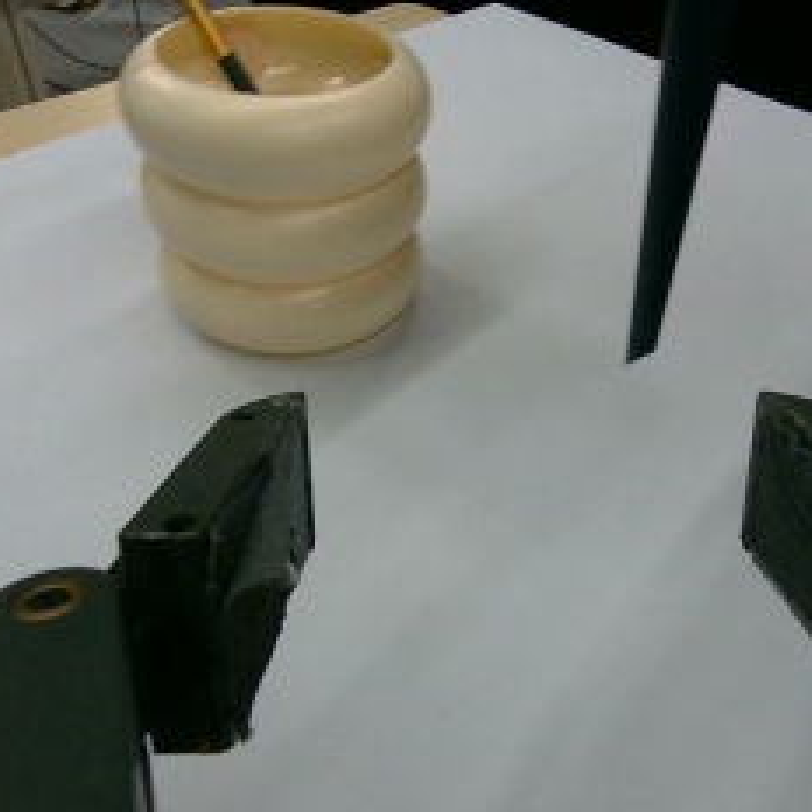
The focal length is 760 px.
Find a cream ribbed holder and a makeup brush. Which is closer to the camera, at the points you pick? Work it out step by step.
Cream ribbed holder: pixel (285, 173), depth ≈ 23.0 cm
Makeup brush: pixel (197, 15), depth ≈ 26.0 cm
Compare the depths: 23.0 < 26.0
Closer: cream ribbed holder
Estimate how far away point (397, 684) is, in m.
0.203
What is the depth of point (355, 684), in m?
0.202
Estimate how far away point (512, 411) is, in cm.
28.2
